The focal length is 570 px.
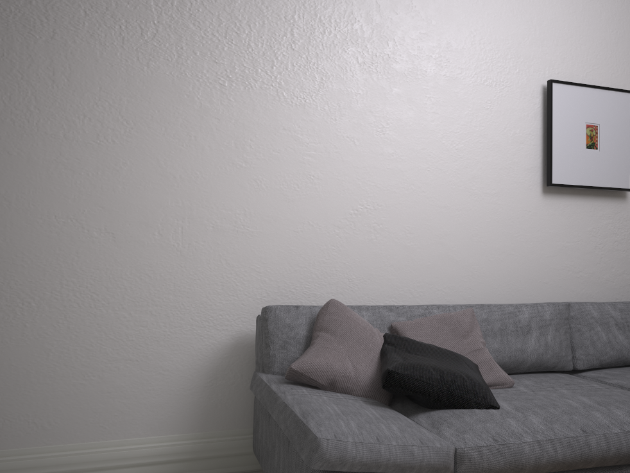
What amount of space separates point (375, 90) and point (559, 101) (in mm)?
1045

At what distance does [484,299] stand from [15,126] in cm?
230

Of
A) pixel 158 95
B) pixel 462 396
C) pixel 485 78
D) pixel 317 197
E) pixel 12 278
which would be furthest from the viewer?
pixel 485 78

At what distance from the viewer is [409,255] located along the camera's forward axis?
2807 millimetres

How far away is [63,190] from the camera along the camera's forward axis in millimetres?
2375

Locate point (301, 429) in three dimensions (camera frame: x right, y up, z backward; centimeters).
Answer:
(-4, -54, -159)

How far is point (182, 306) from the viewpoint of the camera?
8.19ft

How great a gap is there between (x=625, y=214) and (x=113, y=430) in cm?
290

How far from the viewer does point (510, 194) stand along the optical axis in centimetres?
298

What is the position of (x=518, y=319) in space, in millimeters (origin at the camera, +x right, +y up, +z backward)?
(932, -382, -2561)

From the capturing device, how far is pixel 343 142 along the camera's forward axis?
2.72 metres

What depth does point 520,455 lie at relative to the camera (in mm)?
1615

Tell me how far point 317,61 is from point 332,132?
1.12 ft

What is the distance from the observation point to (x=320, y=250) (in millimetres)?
2677

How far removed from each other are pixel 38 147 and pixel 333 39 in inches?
54.6

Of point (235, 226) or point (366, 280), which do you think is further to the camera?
point (366, 280)

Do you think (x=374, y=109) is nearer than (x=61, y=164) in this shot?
No

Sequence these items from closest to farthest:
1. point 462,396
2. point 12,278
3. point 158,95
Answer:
point 462,396, point 12,278, point 158,95

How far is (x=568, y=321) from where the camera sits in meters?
2.65

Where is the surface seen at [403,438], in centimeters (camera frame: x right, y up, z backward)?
(25, -56, -157)

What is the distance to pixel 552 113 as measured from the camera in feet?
9.82

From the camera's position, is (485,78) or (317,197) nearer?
(317,197)

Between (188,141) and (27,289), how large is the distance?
2.90 feet
